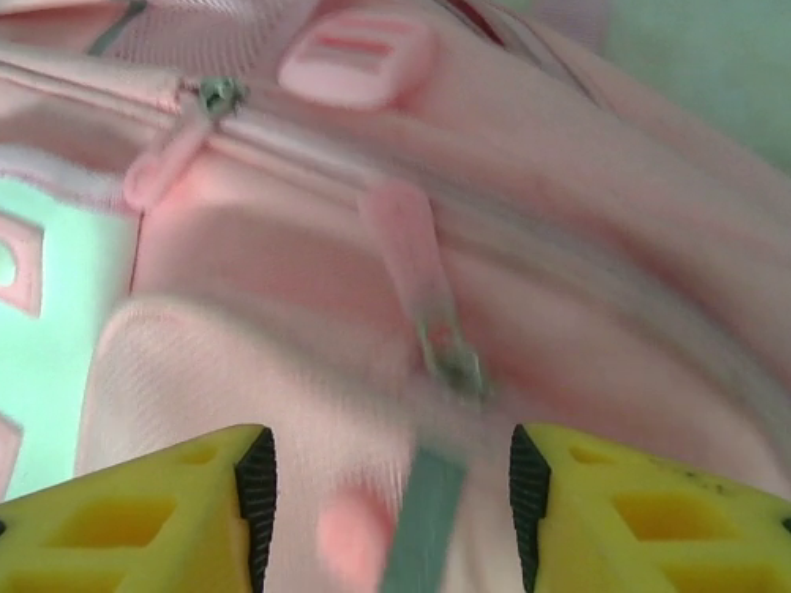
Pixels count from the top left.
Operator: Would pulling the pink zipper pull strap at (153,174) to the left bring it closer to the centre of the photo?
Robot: No.
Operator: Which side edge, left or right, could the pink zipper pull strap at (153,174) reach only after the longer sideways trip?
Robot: Right.
